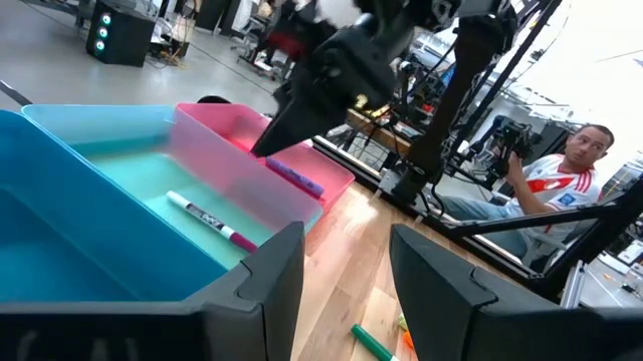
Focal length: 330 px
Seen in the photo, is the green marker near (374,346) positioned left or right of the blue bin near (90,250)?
right
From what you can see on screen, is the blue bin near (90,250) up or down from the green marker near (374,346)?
up
